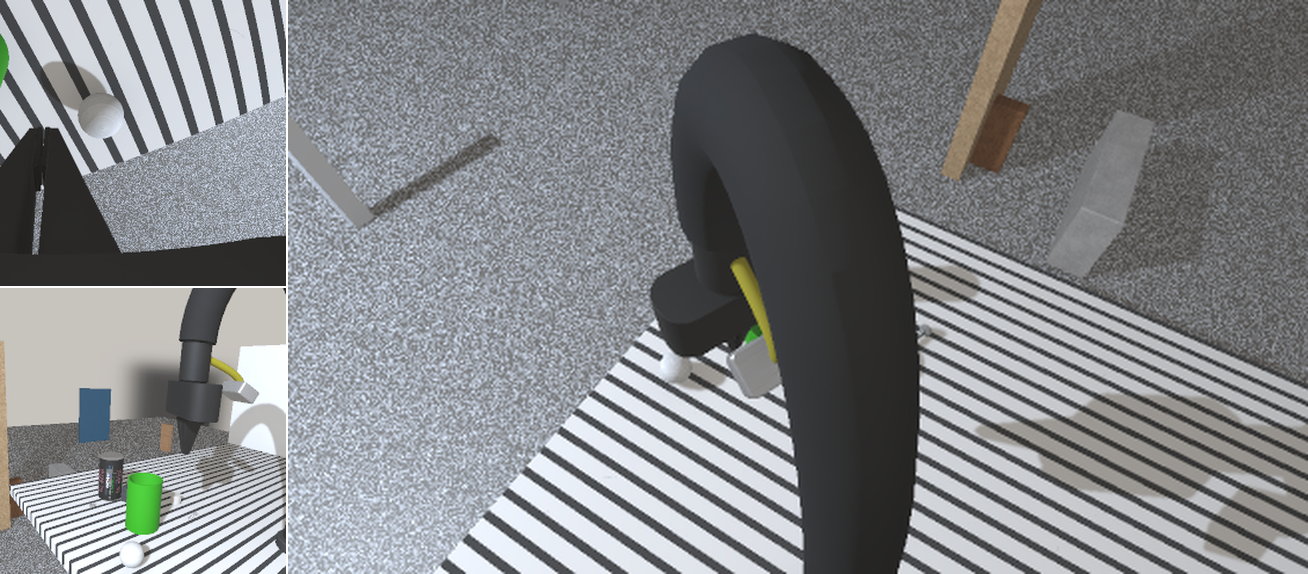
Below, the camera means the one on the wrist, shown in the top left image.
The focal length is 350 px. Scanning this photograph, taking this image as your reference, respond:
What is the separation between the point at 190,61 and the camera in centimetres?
34.4

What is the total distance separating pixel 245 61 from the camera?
1.169 feet

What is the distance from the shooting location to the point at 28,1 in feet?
0.912

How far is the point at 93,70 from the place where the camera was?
331mm
